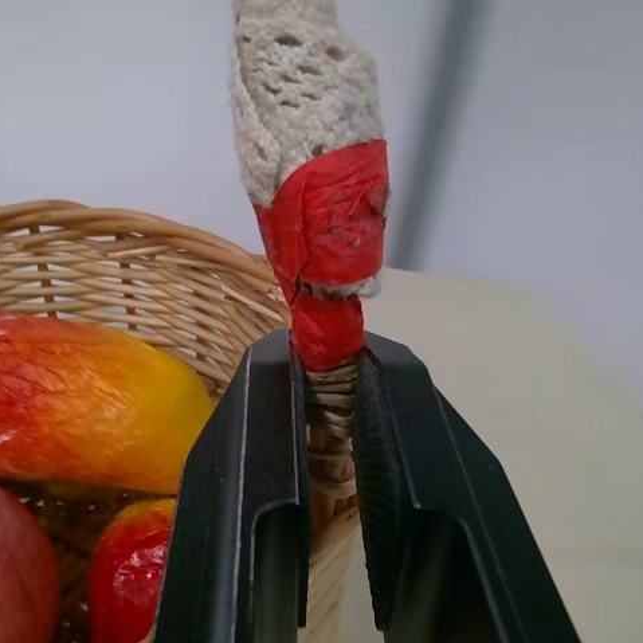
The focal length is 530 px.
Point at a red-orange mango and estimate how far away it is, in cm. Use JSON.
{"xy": [18, 395], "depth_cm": 14.5}
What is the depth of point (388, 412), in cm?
7.0
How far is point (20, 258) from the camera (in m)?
0.198
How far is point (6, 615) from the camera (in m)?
0.127
